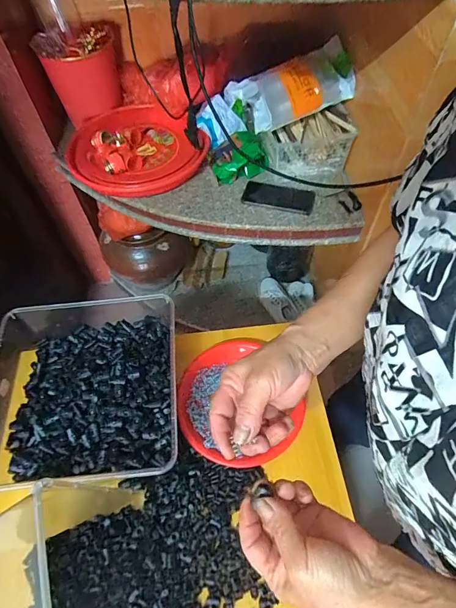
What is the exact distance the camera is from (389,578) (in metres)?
0.264

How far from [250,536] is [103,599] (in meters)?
0.342

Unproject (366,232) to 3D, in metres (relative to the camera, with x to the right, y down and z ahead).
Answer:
(0.330, -0.171, 0.883)

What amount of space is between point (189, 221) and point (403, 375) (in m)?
0.733

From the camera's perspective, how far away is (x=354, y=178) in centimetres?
97.0

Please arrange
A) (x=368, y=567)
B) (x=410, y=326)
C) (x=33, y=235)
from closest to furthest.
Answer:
(x=410, y=326) < (x=368, y=567) < (x=33, y=235)

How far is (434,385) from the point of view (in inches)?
8.45

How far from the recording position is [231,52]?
105.4 cm

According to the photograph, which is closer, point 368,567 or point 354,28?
point 368,567

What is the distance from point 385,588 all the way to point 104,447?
0.438 meters

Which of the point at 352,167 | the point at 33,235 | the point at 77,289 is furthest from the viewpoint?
the point at 77,289

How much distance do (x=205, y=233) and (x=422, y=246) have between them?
2.396ft

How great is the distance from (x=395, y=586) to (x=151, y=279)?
1.180 meters

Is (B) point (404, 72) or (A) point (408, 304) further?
(B) point (404, 72)

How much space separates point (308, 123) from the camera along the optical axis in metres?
0.957

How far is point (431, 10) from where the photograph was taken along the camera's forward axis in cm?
55.8

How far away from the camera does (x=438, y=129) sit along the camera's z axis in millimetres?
299

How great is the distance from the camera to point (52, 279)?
1.497m

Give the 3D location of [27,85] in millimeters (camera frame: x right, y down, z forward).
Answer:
(-492, -537, 912)

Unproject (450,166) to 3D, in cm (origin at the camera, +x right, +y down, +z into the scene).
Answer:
(13.1, -8.1, 21.8)

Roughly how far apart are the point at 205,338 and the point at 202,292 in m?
0.677

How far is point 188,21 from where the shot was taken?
578mm

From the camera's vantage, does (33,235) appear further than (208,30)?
Yes
